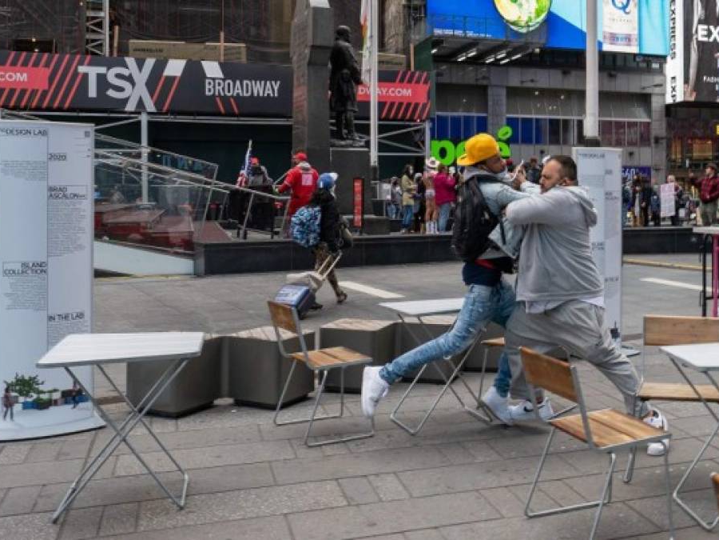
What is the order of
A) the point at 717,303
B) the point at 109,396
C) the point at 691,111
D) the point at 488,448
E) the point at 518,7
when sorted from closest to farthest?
the point at 488,448 → the point at 109,396 → the point at 717,303 → the point at 518,7 → the point at 691,111

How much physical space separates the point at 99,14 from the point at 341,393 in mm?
34140

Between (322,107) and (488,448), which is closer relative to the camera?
(488,448)

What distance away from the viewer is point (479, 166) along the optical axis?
5.17 metres

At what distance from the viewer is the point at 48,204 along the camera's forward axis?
5423 mm

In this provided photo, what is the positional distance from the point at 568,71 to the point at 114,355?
4312cm

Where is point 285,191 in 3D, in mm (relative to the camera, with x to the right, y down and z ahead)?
(-1317, -1396, 14811)

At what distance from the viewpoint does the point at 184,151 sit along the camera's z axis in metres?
32.7

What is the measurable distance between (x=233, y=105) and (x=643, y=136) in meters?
25.6

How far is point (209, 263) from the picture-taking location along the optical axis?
48.7 feet

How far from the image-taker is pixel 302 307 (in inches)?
317

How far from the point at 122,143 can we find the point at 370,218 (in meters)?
6.24

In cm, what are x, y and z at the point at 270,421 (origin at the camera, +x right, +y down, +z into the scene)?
(-63, 107, 586)

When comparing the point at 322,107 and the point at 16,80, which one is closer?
the point at 322,107

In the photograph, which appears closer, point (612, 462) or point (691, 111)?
point (612, 462)

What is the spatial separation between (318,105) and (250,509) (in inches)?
533

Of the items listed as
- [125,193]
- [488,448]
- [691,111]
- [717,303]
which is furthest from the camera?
[691,111]

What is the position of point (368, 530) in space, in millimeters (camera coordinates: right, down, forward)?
(43, 1220, 3888)

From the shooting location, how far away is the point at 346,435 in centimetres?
550

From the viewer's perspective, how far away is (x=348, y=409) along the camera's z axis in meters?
6.18

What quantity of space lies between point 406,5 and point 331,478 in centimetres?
3848

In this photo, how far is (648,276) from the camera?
14504mm

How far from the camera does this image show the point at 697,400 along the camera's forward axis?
14.3 ft
